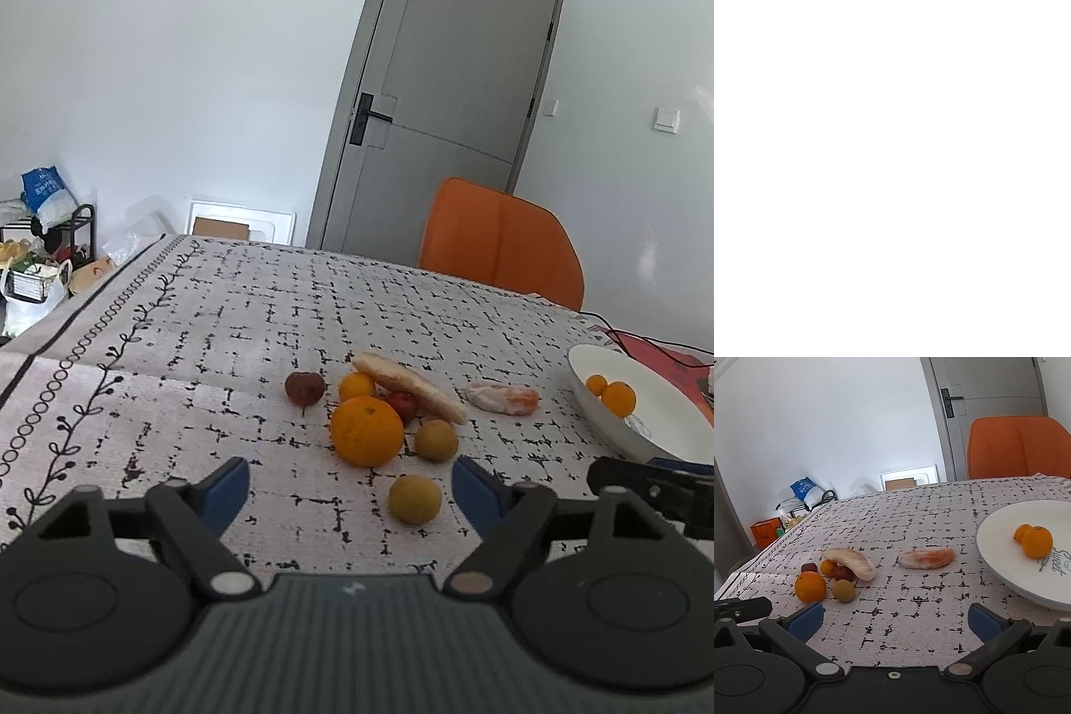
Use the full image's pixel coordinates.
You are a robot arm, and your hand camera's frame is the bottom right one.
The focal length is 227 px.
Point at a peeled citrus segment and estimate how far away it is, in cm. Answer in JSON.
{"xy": [928, 558], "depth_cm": 26.2}
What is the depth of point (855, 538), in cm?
37.7
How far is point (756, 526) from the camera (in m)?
2.256
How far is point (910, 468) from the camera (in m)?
1.722
